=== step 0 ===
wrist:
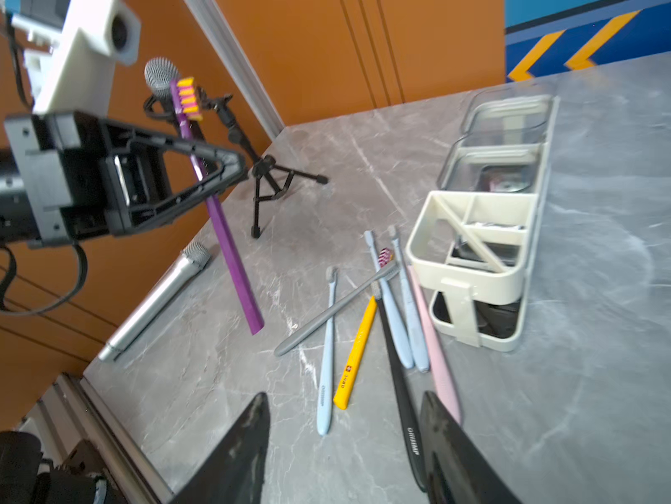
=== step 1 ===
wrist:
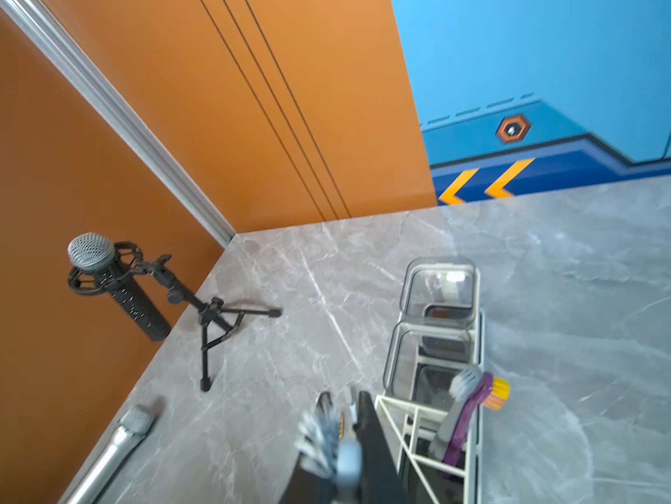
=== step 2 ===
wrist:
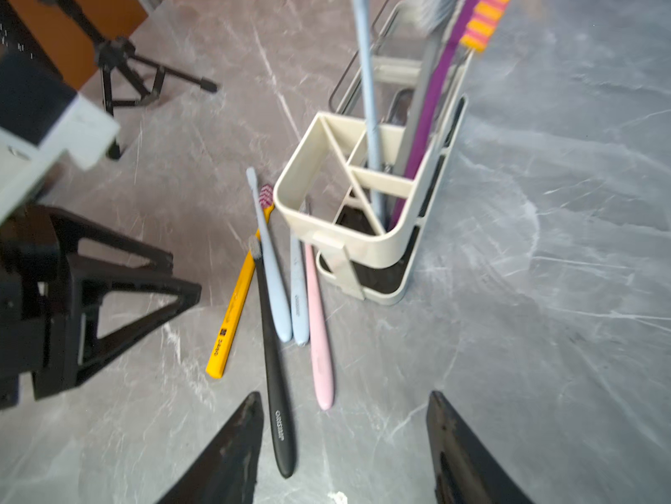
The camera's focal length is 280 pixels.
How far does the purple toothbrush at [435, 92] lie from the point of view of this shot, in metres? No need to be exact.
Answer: 0.13
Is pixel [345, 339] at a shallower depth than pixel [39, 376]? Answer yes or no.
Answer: no
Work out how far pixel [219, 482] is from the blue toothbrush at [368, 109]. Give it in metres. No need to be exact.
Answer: 0.16
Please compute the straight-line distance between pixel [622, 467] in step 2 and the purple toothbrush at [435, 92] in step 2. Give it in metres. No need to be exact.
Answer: 0.24
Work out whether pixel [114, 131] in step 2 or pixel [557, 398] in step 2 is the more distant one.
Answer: pixel [557, 398] in step 2
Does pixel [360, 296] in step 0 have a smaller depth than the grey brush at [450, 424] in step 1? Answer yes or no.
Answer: no
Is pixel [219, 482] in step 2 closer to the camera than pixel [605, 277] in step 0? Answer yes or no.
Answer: yes
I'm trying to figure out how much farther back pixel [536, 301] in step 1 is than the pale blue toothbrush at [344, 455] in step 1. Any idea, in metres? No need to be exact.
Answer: 0.29
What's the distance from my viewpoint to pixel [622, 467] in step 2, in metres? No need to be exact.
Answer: 0.17
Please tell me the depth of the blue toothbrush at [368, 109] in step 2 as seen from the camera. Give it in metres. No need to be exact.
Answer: 0.16
